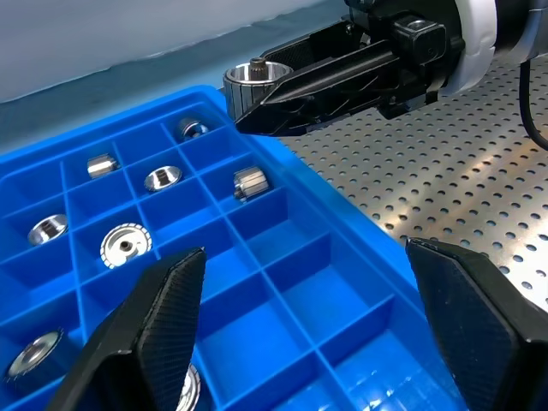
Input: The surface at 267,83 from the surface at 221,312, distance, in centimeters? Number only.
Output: 14.3
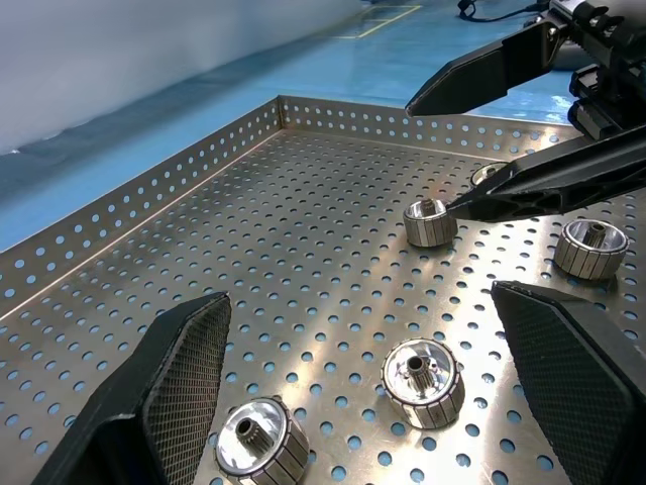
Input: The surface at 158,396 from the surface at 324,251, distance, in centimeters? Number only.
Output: 21.9
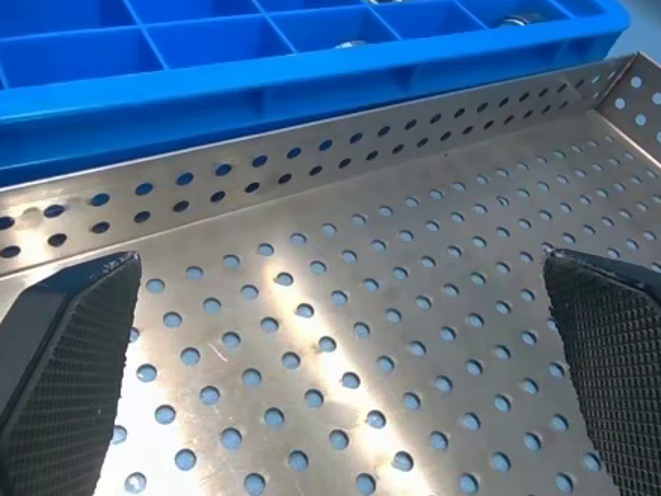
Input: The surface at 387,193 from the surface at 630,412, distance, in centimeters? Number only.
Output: 20.9
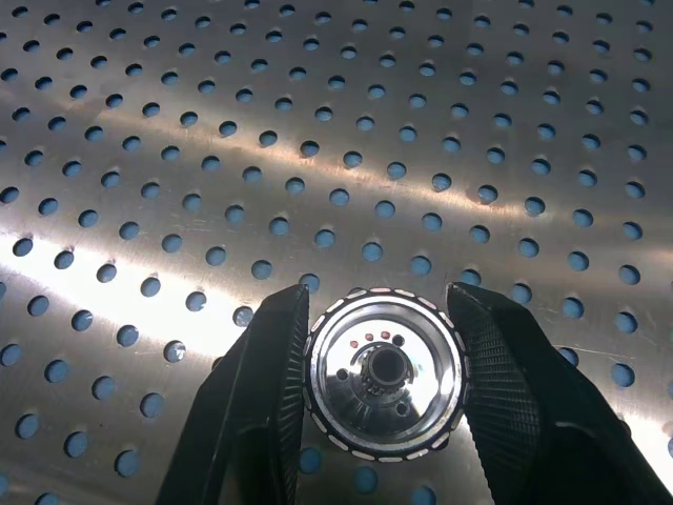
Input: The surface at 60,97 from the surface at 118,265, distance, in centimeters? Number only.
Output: 9.2
